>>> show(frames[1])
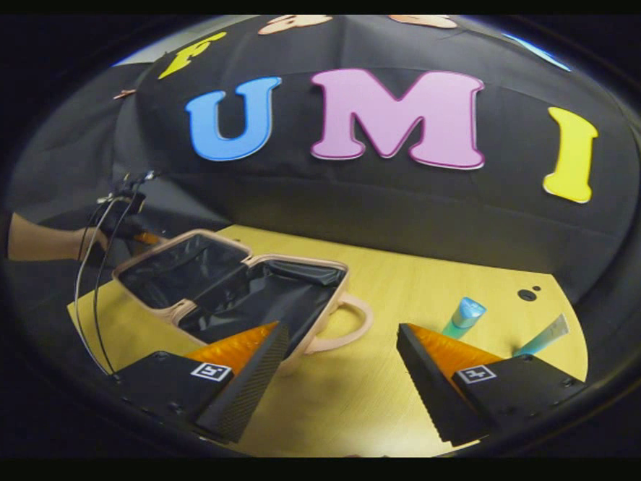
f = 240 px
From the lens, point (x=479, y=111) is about 12.3in away.
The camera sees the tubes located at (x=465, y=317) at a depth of 9.3in.
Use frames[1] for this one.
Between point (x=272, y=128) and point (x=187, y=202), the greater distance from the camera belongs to point (x=187, y=202).
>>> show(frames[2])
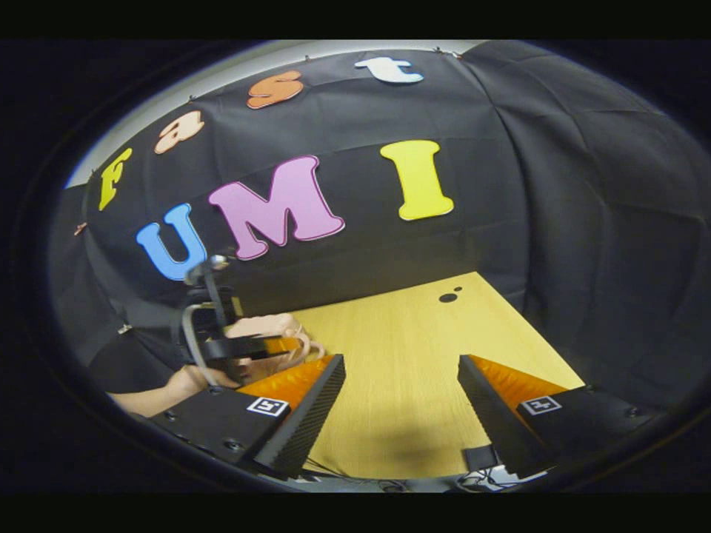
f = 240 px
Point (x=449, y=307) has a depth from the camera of 24.9in.
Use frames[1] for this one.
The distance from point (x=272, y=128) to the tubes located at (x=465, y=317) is 22.7in.
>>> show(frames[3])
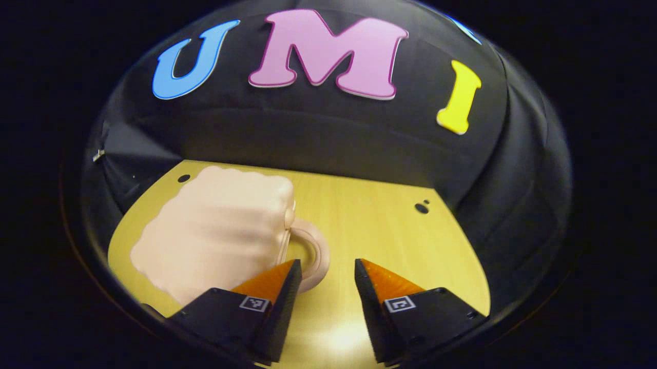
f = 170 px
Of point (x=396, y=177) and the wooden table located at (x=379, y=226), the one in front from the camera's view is the wooden table located at (x=379, y=226).
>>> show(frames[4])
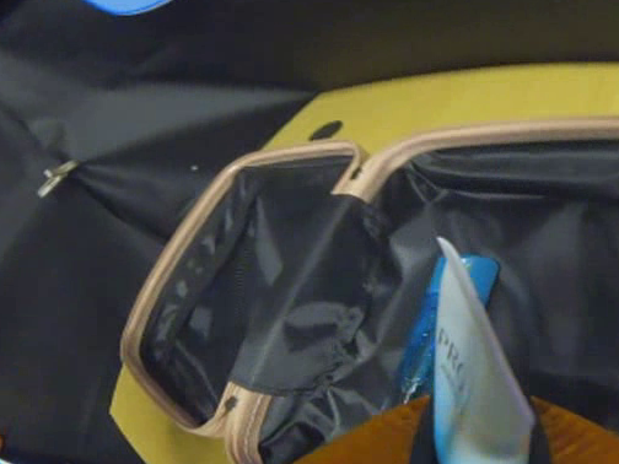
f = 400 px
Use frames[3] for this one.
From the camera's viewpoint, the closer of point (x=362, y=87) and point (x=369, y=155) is point (x=362, y=87).
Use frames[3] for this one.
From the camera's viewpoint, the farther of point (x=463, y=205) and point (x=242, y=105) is point (x=463, y=205).
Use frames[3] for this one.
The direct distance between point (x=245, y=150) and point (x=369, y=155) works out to 15.1in.
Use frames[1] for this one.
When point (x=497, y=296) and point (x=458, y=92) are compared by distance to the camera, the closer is point (x=458, y=92).
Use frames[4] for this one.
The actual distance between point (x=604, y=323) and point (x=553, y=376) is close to 1.6in.
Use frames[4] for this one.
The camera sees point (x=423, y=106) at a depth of 14.9in.
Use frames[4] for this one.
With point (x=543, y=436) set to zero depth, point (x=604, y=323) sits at 2.4in.
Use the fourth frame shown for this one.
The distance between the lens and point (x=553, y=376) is 6.0in.
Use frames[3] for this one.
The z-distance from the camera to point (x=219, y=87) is 10.7in.
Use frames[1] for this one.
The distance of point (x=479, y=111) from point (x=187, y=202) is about 34.7in.
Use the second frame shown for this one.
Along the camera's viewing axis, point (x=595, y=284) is 18.8in out.
